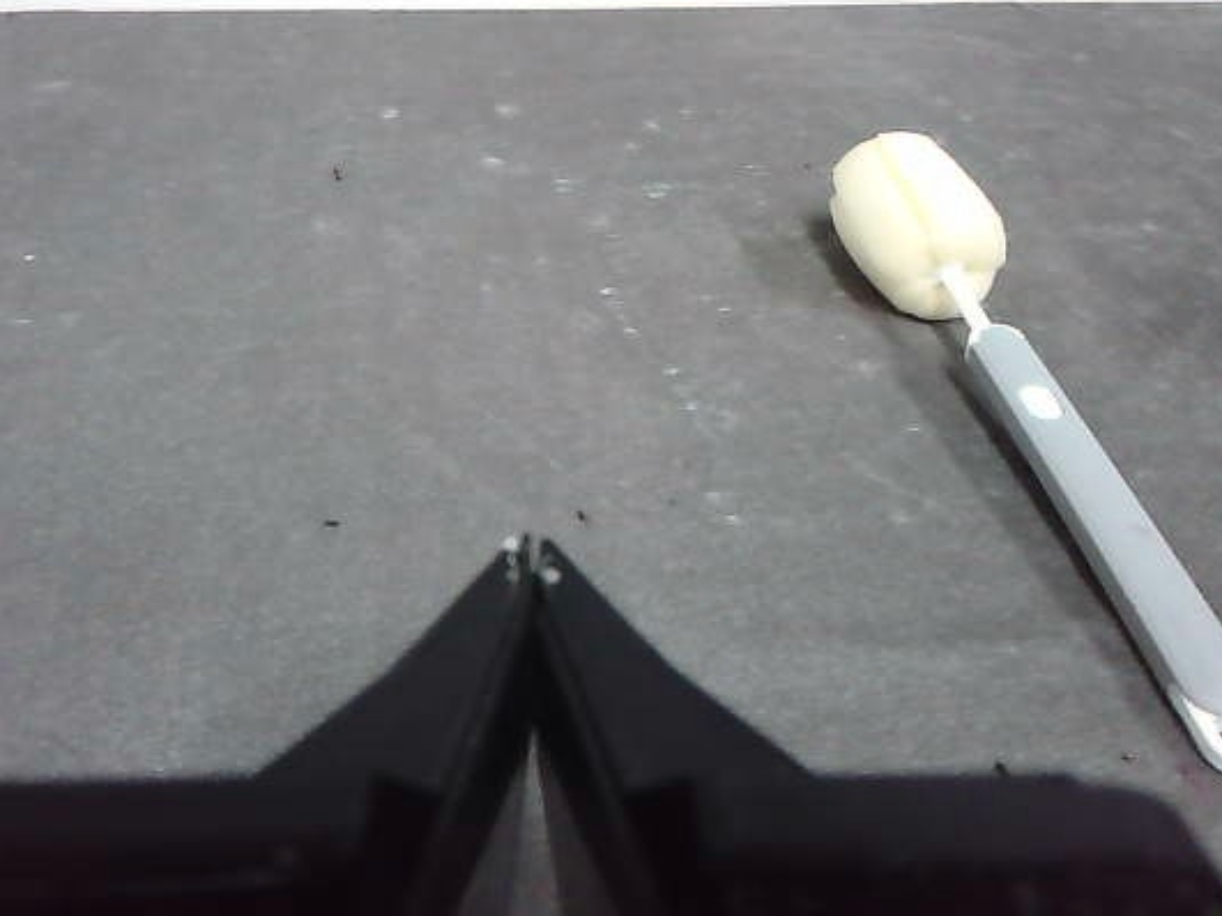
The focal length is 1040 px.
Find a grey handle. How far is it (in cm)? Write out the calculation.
Pixel: (1161, 604)
Opposite edges: (1083, 545), (1143, 507)
Span in the image = √((1143 − 1083)² + (545 − 507)²) = 71 px
True span ≈ 2.0 cm
Distance = focal length × true span / span in the image = 1040 × 2.0 / 71 = 29.3 cm
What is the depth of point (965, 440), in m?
0.343
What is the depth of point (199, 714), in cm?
24.5
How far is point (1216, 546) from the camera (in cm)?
30.6
